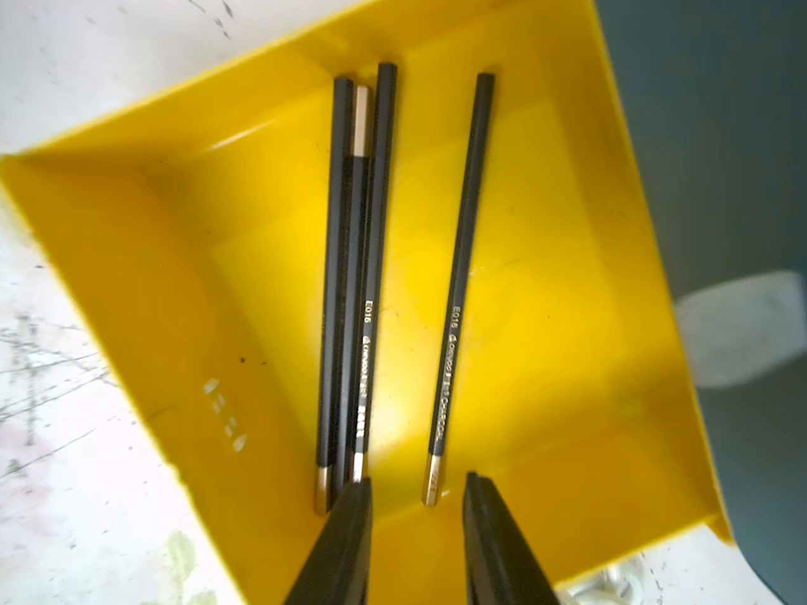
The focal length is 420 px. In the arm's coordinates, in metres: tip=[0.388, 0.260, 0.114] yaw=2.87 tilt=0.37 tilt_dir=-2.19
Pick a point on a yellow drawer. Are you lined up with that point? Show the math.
Yellow drawer: pixel (129, 260)
Spot straight below the gripper: (387, 358)
Gap right in the picture ≈ -0.085 m
Gap up in the picture ≈ 0.045 m
Picture right, in the arm's axes = (cos(yaw), sin(yaw)) = (cos(2.87), sin(2.87)) = (-0.963, 0.268)
Picture up, in the arm's axes = (-sin(yaw), cos(yaw)) = (-0.268, -0.963)
Move = gap right × picture right + gap up × picture up = -0.085 × (-0.963, 0.268) + 0.045 × (-0.268, -0.963) = (0.070, -0.066) m
New position = tip + move = (0.388, 0.260) + (0.070, -0.066) = (0.458, 0.194) m
Distance to move = √(0.070² + (-0.066)²) = 0.096 m
Lined up (within 0.02 m)? 0.096 ≥ 0.02, so no
